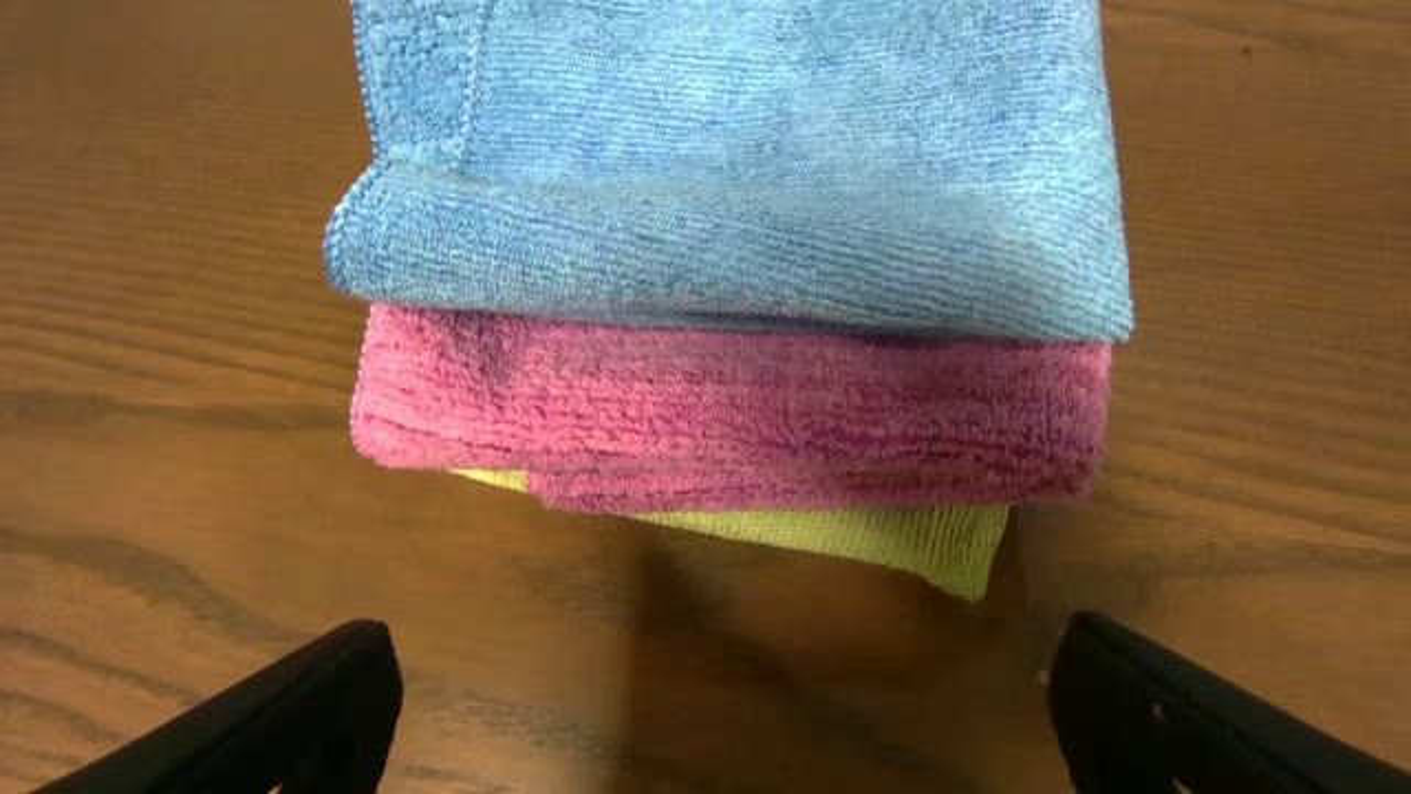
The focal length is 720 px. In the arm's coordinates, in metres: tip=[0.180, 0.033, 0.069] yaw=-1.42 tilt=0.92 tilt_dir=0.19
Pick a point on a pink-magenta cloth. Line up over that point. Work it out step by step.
Pink-magenta cloth: pixel (728, 409)
Going straight down, the gripper lands at: (722, 697)
Error right in the picture: about 0.002 m
Error up in the picture: about 0.049 m
Picture right, in the arm's axes = (cos(yaw), sin(yaw)) = (cos(-1.42), sin(-1.42)) = (0.150, -0.989)
Picture up, in the arm's axes = (-sin(yaw), cos(yaw)) = (0.989, 0.150)
Move = error right * picture right + error up * picture up = 0.002 * (0.150, -0.989) + 0.049 * (0.989, 0.150) = (0.049, 0.005) m
Target = tip + move = (0.180, 0.033) + (0.049, 0.005) = (0.229, 0.038) m
Distance to move = sqrt(0.049^2 + 0.005^2) = 0.049 m
Lined up before the move (within 0.02 m)? 0.049 >= 0.02, so no
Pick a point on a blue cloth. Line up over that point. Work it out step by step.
Blue cloth: pixel (750, 153)
Going straight down, the gripper lands at: (722, 697)
Error right in the picture: about 0.007 m
Error up in the picture: about 0.095 m
Picture right, in the arm's axes = (cos(yaw), sin(yaw)) = (cos(-1.42), sin(-1.42)) = (0.150, -0.989)
Picture up, in the arm's axes = (-sin(yaw), cos(yaw)) = (0.989, 0.150)
Move = error right * picture right + error up * picture up = 0.007 * (0.150, -0.989) + 0.095 * (0.989, 0.150) = (0.095, 0.007) m
Target = tip + move = (0.180, 0.033) + (0.095, 0.007) = (0.275, 0.040) m
Distance to move = sqrt(0.095^2 + 0.007^2) = 0.095 m
Lined up before the move (within 0.02 m)? 0.095 >= 0.02, so no
